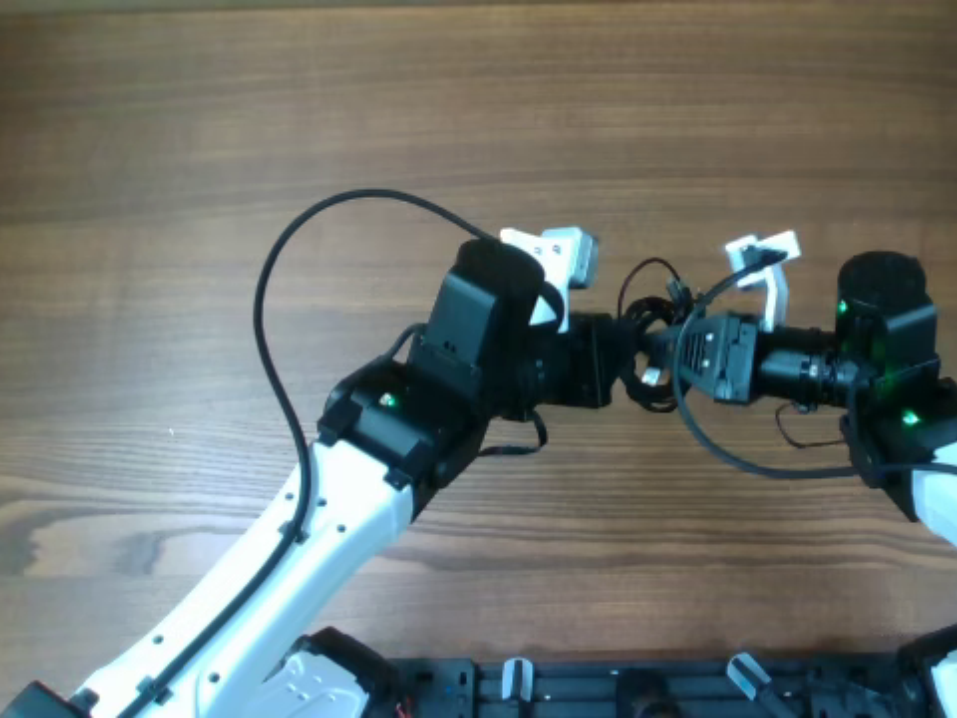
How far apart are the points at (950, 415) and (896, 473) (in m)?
0.05
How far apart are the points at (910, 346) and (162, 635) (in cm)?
47.0
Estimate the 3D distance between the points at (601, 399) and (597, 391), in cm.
0.6
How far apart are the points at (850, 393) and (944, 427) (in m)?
0.08
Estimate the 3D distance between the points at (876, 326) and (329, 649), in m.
0.46
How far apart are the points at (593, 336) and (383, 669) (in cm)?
30.7
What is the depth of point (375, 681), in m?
0.68
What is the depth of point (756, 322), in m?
0.66
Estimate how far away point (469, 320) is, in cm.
53.9
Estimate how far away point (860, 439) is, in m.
0.63
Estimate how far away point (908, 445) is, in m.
0.59
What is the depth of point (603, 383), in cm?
64.1
